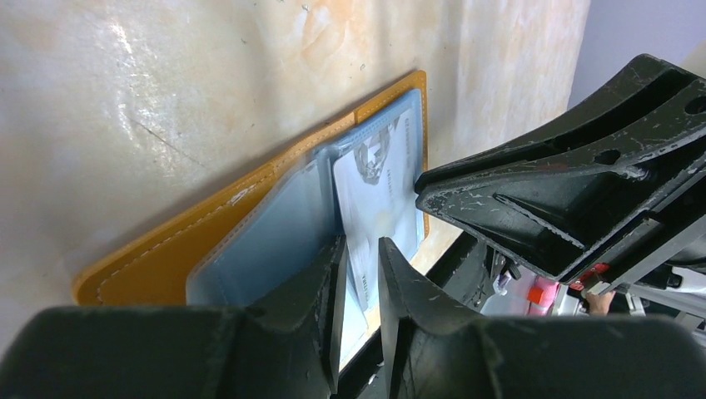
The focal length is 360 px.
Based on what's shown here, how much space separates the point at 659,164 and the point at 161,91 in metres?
0.178

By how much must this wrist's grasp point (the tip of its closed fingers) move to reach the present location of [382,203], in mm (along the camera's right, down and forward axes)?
(11, -18, 19)

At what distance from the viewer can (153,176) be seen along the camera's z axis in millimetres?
88

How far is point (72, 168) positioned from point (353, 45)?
0.097 meters

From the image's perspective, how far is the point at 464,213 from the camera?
173 mm

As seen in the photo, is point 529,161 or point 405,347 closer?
point 405,347

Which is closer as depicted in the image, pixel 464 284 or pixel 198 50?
pixel 198 50

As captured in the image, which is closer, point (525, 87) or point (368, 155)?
point (368, 155)

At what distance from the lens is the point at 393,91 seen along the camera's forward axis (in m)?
0.160

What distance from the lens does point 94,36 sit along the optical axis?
7.1 cm

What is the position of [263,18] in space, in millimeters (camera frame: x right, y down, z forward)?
(-27, -51, 101)

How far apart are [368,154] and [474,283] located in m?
0.264

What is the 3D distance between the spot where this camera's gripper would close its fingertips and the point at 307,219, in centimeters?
2.7

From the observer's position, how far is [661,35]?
0.515m

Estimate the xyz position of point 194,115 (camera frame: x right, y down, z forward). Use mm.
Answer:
(-42, -22, 92)

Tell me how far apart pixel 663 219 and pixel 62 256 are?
20.8 cm

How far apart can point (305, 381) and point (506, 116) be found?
31.0 centimetres

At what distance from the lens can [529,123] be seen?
0.395 m

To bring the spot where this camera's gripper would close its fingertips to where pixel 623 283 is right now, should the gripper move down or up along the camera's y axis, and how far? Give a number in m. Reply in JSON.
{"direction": "down", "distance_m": 0.022}

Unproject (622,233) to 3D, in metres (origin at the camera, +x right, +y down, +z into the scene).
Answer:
(0.116, 0.015, 0.156)

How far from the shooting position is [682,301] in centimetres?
58.5

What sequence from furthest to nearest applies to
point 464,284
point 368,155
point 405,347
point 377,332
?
1. point 464,284
2. point 377,332
3. point 368,155
4. point 405,347

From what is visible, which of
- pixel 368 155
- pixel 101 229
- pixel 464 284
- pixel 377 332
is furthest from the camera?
pixel 464 284

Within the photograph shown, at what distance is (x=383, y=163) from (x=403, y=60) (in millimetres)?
48

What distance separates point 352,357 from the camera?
0.692 ft

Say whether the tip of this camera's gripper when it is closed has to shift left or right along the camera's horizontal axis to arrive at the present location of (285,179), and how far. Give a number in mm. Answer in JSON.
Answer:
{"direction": "left", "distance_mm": 25}

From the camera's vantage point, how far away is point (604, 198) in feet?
0.529
